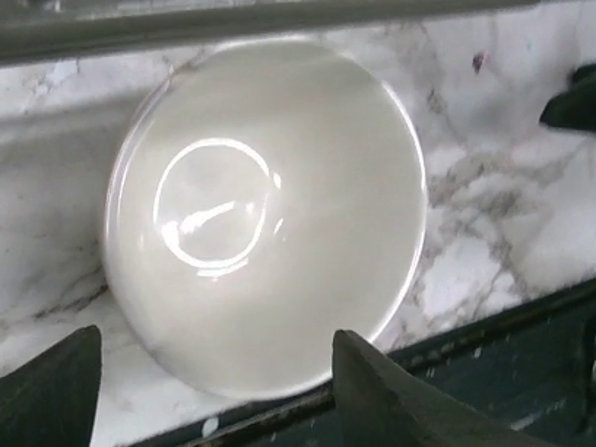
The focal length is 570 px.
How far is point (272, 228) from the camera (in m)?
0.244
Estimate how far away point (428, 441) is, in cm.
7.4
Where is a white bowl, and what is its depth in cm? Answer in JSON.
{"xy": [263, 222], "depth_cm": 24.5}
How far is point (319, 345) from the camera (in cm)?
21.0
